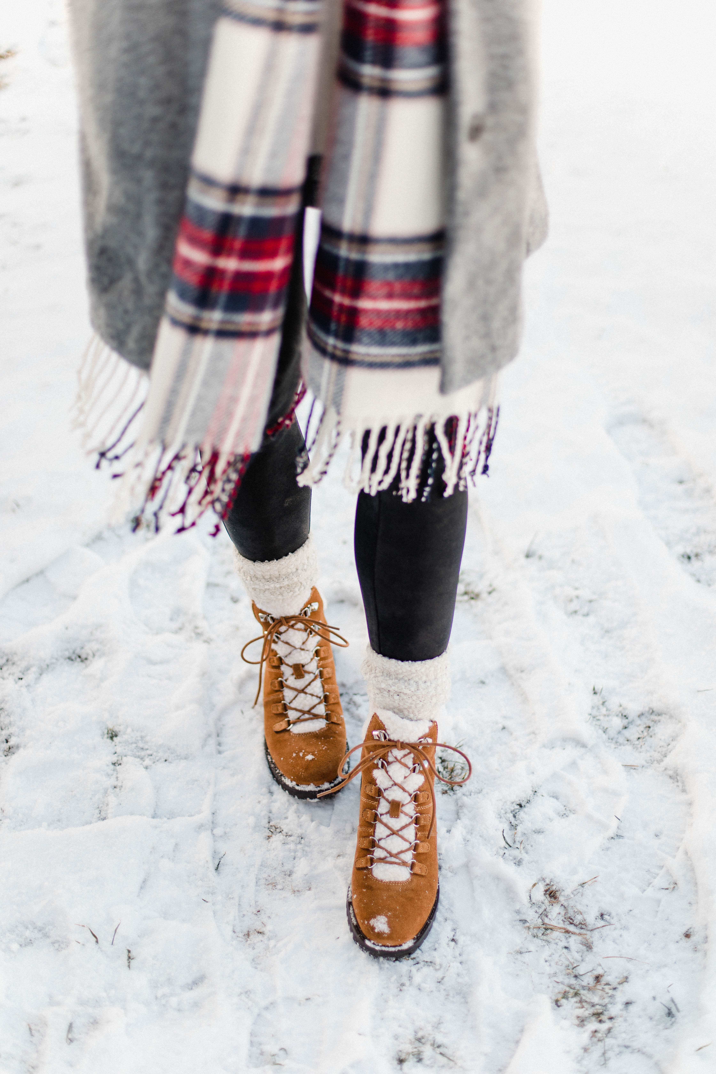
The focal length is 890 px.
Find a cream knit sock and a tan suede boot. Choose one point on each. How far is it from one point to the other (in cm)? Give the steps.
Cream knit sock: pixel (406, 692), depth ≈ 94.4 cm
Tan suede boot: pixel (396, 843), depth ≈ 97.4 cm
Gap across the image ≈ 17.2 cm
Depth gap = 97.4 - 94.4 = 3.0 cm
Distance = sqrt(gap across the image^2 + depth gap^2) = sqrt(17.2^2 + 3.0^2) = 17.5 cm
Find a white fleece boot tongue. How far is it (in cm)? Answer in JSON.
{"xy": [396, 800], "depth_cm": 98.2}
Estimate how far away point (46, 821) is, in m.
1.053
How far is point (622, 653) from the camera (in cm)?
120.8
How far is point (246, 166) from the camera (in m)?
0.570
